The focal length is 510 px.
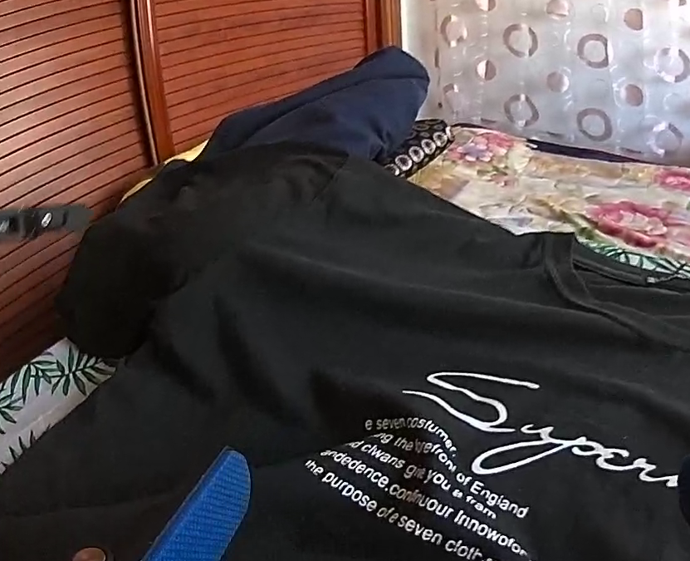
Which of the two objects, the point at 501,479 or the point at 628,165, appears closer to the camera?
the point at 501,479

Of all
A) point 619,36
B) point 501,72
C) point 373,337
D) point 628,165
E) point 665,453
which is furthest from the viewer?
point 501,72

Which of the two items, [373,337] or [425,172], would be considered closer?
[373,337]

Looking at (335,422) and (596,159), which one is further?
(596,159)

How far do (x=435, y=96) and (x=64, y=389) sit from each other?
2.080 m

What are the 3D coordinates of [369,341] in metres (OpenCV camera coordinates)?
(0.014, 0.034, 0.291)

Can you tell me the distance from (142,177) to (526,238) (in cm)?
76.2

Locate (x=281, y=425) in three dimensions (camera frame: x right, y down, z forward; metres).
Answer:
(-0.034, 0.071, 0.252)

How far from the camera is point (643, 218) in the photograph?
0.939 metres

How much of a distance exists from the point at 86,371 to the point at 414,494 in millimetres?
283

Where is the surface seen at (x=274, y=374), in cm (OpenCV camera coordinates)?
(-4.0, 5.0, 27.8)

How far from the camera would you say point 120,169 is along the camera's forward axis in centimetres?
86.7

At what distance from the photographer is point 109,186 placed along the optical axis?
857mm

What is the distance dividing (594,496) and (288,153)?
33.3cm

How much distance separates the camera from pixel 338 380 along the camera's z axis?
264 mm

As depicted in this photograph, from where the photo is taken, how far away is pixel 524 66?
1826 millimetres

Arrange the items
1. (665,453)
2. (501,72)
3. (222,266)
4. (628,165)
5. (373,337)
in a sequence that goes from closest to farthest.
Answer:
1. (665,453)
2. (373,337)
3. (222,266)
4. (628,165)
5. (501,72)

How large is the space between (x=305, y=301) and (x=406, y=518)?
0.557 feet

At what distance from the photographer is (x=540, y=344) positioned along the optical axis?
0.866 ft

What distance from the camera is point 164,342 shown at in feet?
1.031

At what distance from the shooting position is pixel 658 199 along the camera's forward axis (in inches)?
39.57

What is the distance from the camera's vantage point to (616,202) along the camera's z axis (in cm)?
101.3

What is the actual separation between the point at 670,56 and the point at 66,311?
191.7cm
